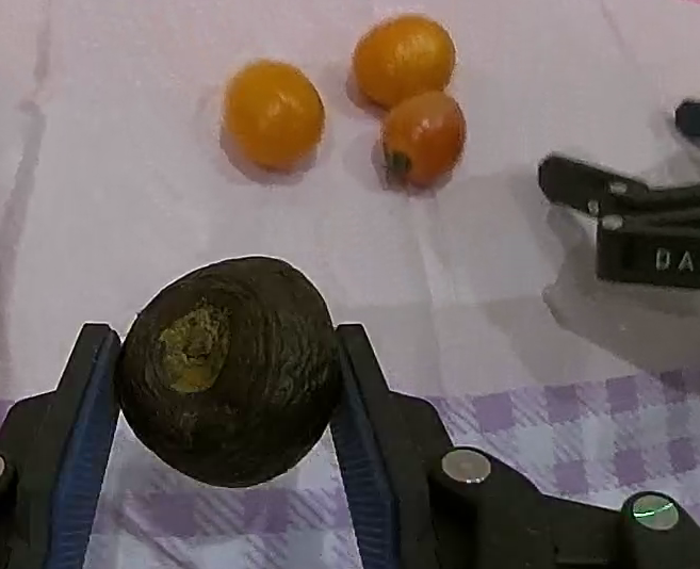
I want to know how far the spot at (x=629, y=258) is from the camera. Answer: 19.2 centimetres.
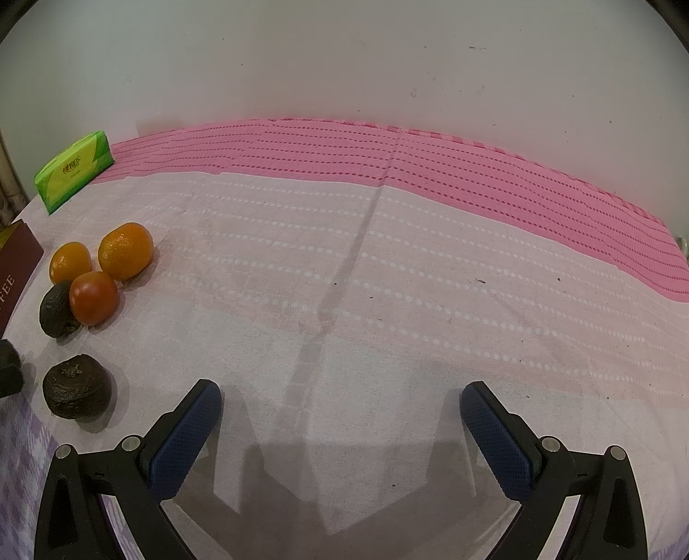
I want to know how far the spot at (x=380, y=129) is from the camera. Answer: 29.1 centimetres.
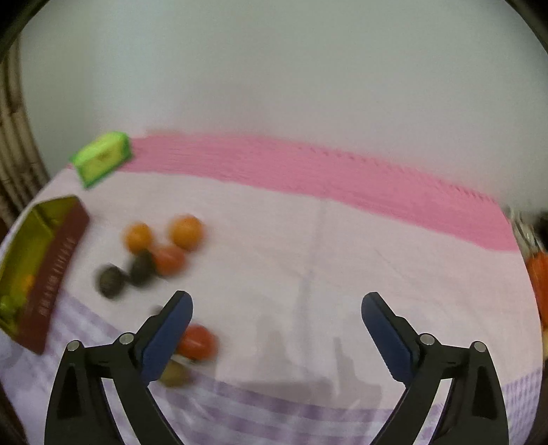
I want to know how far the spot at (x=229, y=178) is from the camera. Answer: 31.3 centimetres.
